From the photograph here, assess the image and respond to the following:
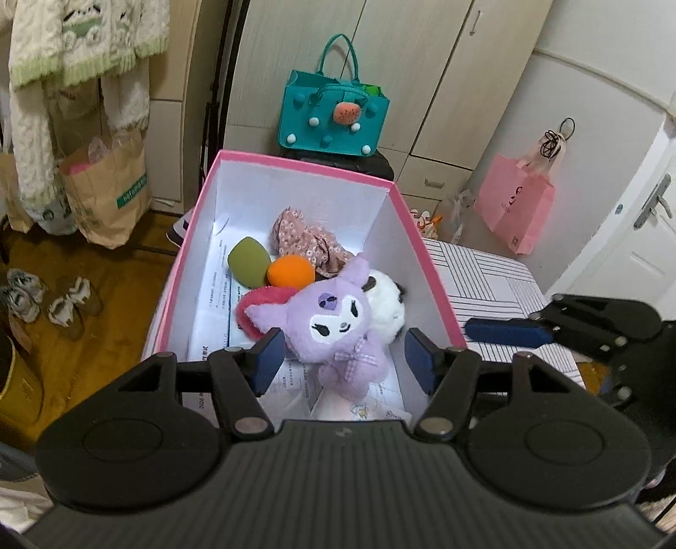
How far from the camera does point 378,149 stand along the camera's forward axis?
1.100m

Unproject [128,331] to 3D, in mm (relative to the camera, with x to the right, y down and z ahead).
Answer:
(-691, 226, 840)

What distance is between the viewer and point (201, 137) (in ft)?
3.700

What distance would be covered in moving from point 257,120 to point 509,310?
88.8 cm

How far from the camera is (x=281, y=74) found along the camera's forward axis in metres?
0.821

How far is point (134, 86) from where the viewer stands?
734mm

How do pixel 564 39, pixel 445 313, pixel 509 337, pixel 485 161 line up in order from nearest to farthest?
pixel 509 337
pixel 445 313
pixel 564 39
pixel 485 161

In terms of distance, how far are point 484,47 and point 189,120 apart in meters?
1.099

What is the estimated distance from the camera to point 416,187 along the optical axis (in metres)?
1.262

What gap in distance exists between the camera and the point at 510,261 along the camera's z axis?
0.526 metres

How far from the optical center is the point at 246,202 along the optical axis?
0.338m

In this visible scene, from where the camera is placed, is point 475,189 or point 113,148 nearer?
point 113,148

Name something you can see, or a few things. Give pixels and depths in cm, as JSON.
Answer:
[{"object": "purple plush doll", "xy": [333, 325], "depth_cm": 22.6}, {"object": "green sponge", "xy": [247, 262], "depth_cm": 28.0}, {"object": "floral scrunchie", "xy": [304, 240], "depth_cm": 30.8}, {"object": "pink paper bag", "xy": [515, 207], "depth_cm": 92.9}, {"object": "orange ball", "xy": [292, 272], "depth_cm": 26.5}, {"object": "teal felt bag", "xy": [333, 113], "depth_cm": 76.0}]

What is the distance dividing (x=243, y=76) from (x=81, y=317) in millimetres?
948

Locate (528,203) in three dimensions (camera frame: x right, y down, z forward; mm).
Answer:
(600, -188, 868)

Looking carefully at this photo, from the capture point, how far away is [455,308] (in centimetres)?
39.2

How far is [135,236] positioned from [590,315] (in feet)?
4.511

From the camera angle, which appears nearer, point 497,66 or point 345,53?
point 345,53
